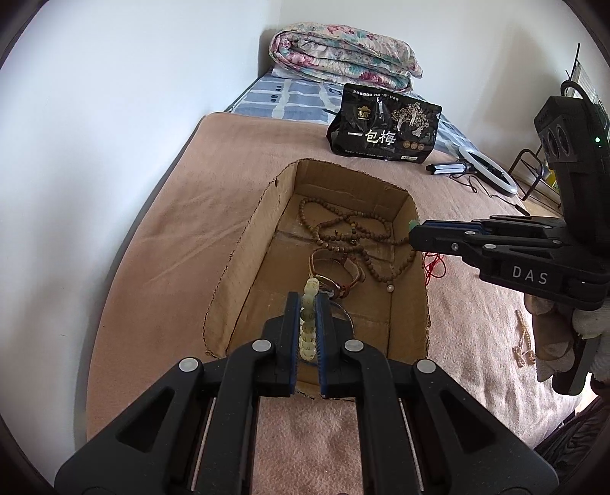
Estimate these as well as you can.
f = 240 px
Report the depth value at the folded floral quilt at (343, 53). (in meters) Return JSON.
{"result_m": 0.819}
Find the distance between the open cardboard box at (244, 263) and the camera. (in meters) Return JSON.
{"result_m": 0.216}
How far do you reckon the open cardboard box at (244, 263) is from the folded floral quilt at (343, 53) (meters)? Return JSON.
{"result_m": 1.088}
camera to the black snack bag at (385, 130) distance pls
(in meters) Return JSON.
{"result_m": 0.422}
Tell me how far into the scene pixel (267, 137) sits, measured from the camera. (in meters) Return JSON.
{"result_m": 0.452}
